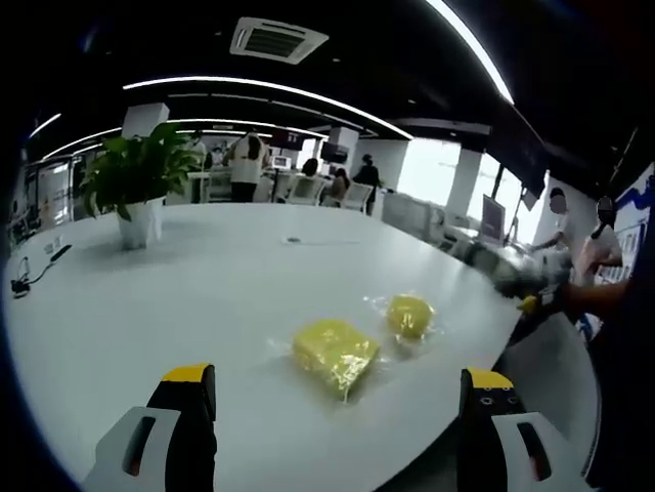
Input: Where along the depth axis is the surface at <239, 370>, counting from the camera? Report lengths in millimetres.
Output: It's 216 millimetres away.
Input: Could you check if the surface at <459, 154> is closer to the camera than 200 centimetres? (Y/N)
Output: N
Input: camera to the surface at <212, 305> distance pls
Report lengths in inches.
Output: That's 11.9 inches.
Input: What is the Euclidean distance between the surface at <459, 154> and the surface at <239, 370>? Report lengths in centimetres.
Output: ~527.5 centimetres
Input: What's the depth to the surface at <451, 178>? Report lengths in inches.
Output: Close to 161.2 inches.
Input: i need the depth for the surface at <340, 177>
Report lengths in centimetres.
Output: Maybe 320.8 centimetres.
